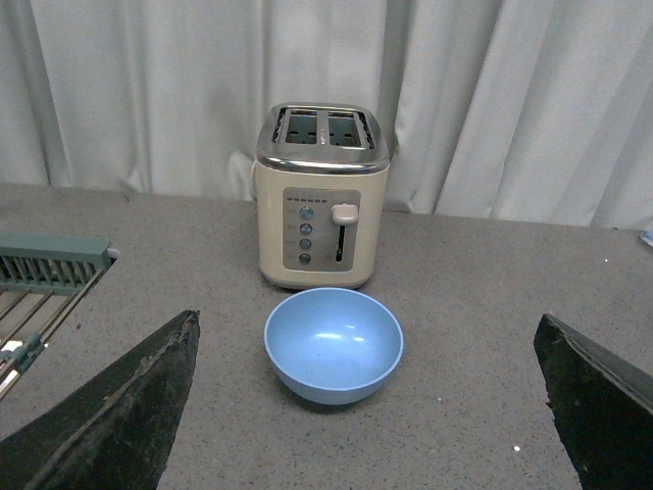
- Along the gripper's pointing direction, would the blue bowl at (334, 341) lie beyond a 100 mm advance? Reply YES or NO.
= YES
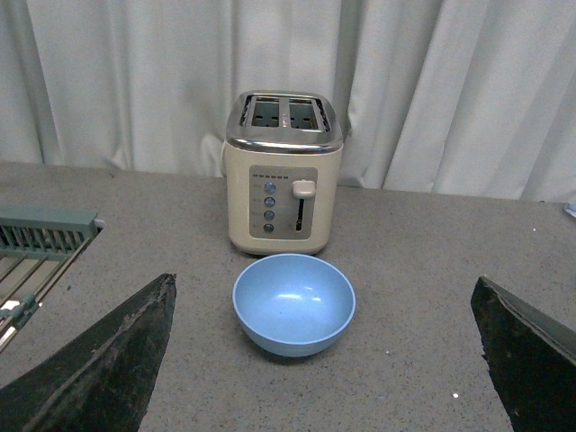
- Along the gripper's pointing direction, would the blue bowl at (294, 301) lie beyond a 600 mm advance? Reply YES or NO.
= NO
